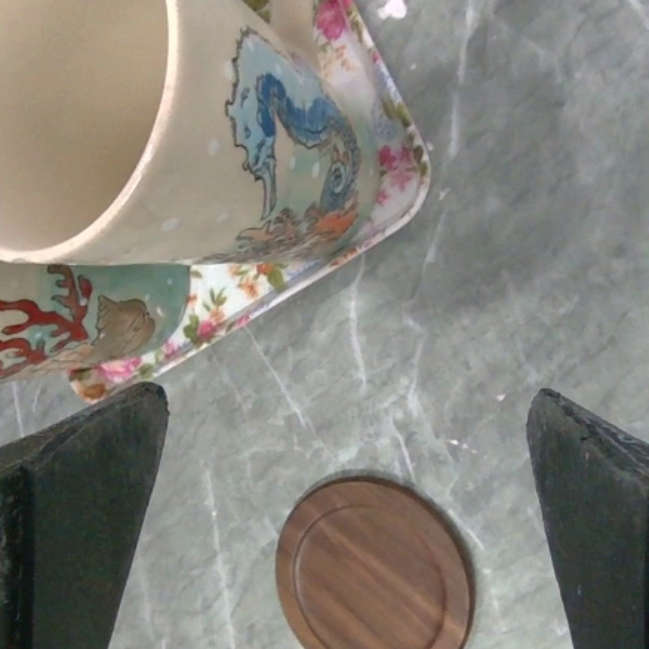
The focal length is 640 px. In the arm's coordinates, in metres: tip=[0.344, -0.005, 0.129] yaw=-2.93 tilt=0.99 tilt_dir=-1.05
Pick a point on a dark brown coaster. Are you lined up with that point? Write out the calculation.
Dark brown coaster: pixel (375, 574)
Going straight down, the gripper lands at: (475, 375)
Offset right in the picture ≈ -0.041 m
Offset up in the picture ≈ -0.084 m
Picture right, in the arm's axes = (cos(yaw), sin(yaw)) = (cos(-2.93), sin(-2.93)) = (-0.978, -0.210)
Picture up, in the arm's axes = (-sin(yaw), cos(yaw)) = (0.210, -0.978)
Move = offset right · picture right + offset up · picture up = -0.041 · (-0.978, -0.210) + (-0.084) · (0.210, -0.978) = (0.022, 0.091) m
New position = tip + move = (0.344, -0.005) + (0.022, 0.091) = (0.366, 0.086) m
Distance to move = √(0.022² + 0.091²) = 0.094 m
Lined up (within 0.02 m)? 0.094 ≥ 0.02, so no
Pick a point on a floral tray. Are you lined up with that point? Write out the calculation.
Floral tray: pixel (394, 184)
Going straight down, the gripper lands at: (475, 375)
Offset right in the picture ≈ -0.032 m
Offset up in the picture ≈ 0.078 m
Picture right, in the arm's axes = (cos(yaw), sin(yaw)) = (cos(-2.93), sin(-2.93)) = (-0.978, -0.210)
Picture up, in the arm's axes = (-sin(yaw), cos(yaw)) = (0.210, -0.978)
Move = offset right · picture right + offset up · picture up = -0.032 · (-0.978, -0.210) + 0.078 · (0.210, -0.978) = (0.048, -0.070) m
New position = tip + move = (0.344, -0.005) + (0.048, -0.070) = (0.392, -0.075) m
Distance to move = √(0.048² + (-0.070)²) = 0.085 m
Lined up (within 0.02 m)? 0.085 ≥ 0.02, so no
